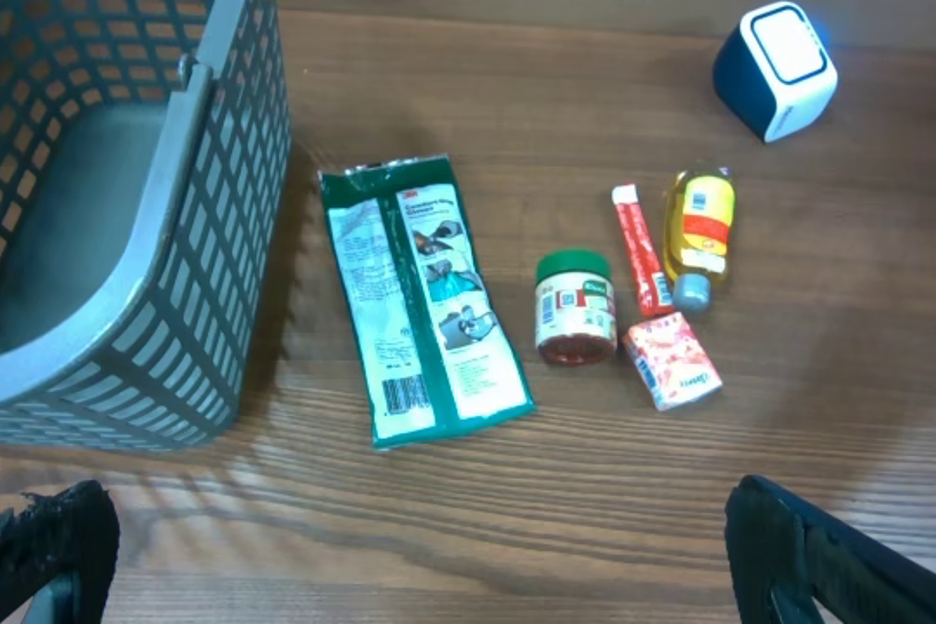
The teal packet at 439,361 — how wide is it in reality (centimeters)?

12.5 cm.

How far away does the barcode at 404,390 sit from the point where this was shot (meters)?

0.474 m.

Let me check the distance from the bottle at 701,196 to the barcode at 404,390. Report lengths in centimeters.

34.1 cm.

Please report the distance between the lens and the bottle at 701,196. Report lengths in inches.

21.3 in.

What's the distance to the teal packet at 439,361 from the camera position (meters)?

0.488 m.

